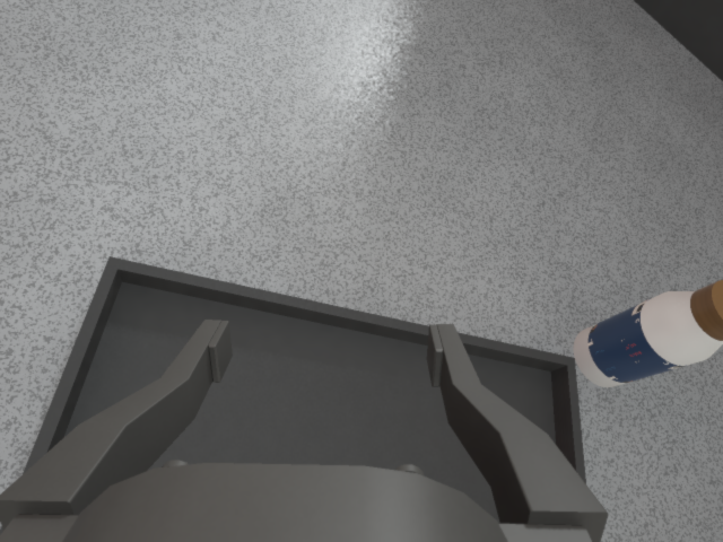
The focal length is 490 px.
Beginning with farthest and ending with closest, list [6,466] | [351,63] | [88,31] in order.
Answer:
1. [351,63]
2. [88,31]
3. [6,466]

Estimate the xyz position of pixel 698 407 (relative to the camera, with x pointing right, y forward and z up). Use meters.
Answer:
(0.240, 0.349, -0.097)

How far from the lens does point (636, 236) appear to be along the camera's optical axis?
1.328 ft

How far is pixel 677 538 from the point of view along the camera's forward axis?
11.87 inches

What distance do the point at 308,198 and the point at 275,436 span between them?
0.505 feet

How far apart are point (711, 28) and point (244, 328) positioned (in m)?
0.594

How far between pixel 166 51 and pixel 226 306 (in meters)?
0.198

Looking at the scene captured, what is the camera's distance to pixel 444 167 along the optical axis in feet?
1.233

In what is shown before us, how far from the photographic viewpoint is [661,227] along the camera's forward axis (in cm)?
41.8

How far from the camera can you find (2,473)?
0.221 meters

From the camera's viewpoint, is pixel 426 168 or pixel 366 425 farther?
pixel 426 168

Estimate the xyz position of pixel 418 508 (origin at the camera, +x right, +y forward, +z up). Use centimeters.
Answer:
(0.7, 6.0, -2.9)

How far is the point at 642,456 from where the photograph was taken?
31.9cm

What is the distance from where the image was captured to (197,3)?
374 mm

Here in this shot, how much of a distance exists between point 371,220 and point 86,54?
0.719ft

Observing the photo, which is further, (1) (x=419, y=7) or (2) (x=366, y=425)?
(1) (x=419, y=7)

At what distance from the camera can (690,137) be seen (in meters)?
0.488

